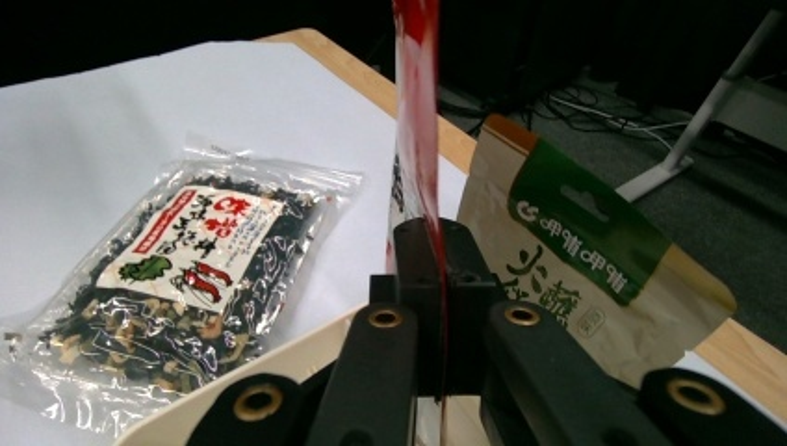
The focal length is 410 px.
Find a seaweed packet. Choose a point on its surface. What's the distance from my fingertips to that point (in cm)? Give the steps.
Where the fingertips would meet: at (425, 246), depth ≈ 11.2 cm
Seaweed packet: at (156, 318), depth ≈ 27.7 cm
Ahead = object depth - fingertip depth = 27.7 - 11.2 = 16.5 cm
Right of the fingertips ≈ -17.2 cm
Down from the fingertips ≈ 5.9 cm
Distance = √(ahead² + right² + down²) = √(16.5² + (-17.2)² + 5.9²) = 24.6 cm
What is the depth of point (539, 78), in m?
1.705
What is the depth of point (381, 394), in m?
0.054
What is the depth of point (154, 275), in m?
0.297
